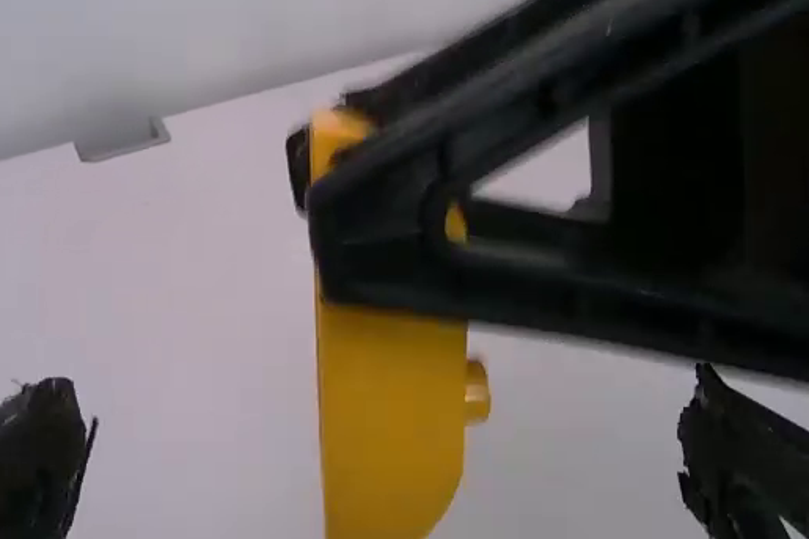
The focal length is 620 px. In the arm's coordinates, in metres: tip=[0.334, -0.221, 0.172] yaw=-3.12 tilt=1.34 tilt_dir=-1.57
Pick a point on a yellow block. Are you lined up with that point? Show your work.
Yellow block: pixel (393, 440)
Where the gripper would land if lowered vertically: (379, 415)
Offset right in the picture ≈ 0.002 m
Offset up in the picture ≈ -0.006 m
Picture right, in the arm's axes = (cos(yaw), sin(yaw)) = (cos(-3.12), sin(-3.12)) = (-1.000, -0.022)
Picture up, in the arm's axes = (-sin(yaw), cos(yaw)) = (0.022, -1.000)
Move = offset right · picture right + offset up · picture up = 0.002 · (-1.000, -0.022) + (-0.006) · (0.022, -1.000) = (-0.002, 0.006) m
Goal = tip + move = (0.334, -0.221) + (-0.002, 0.006) = (0.332, -0.215) m
Distance to move = √((-0.002)² + 0.006²) = 0.006 m
Lined up (within 0.02 m)? 0.006 < 0.02, so yes
